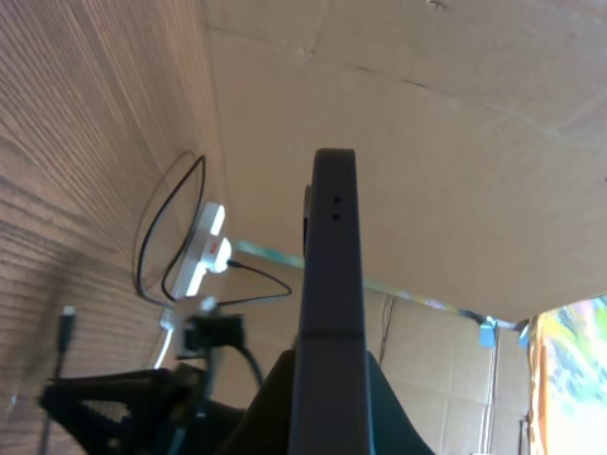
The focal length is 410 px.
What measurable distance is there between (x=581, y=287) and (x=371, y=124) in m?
0.564

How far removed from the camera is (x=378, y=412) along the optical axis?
64mm

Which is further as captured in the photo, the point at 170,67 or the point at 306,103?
the point at 306,103

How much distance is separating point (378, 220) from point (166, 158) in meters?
0.431

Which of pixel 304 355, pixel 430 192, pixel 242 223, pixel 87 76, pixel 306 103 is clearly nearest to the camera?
pixel 304 355

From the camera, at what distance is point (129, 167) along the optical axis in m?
0.364

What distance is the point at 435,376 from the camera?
3.447 ft

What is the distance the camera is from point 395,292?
1.122 meters

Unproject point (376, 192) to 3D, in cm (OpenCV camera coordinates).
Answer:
(12.0, -5.7, 67.2)

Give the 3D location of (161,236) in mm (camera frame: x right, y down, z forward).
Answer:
(-171, 11, 498)

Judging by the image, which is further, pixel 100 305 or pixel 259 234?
pixel 259 234

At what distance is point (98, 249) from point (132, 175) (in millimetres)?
73

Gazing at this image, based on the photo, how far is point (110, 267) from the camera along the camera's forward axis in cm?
38.3

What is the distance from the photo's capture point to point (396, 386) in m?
1.032

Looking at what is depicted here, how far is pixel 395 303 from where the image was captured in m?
1.115

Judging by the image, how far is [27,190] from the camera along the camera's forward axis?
243 millimetres

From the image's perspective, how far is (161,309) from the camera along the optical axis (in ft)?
1.898

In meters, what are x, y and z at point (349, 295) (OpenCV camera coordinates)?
(0.009, 0.014, 0.082)

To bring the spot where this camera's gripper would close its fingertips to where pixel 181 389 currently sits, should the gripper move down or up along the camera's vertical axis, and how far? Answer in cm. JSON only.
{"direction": "down", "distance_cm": 7.9}

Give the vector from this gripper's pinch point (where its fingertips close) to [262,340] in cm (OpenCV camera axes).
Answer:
(-10.6, 25.6, 95.9)

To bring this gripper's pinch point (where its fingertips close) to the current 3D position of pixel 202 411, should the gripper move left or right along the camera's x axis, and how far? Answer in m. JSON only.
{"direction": "left", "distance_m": 0.071}

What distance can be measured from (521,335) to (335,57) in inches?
39.67

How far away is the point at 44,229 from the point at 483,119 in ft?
1.444

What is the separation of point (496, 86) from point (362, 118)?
162 mm

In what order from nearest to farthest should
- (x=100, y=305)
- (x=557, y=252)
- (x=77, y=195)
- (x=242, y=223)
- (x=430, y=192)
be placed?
(x=77, y=195)
(x=100, y=305)
(x=430, y=192)
(x=557, y=252)
(x=242, y=223)

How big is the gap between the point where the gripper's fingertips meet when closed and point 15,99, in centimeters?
21.7

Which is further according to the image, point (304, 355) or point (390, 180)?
point (390, 180)
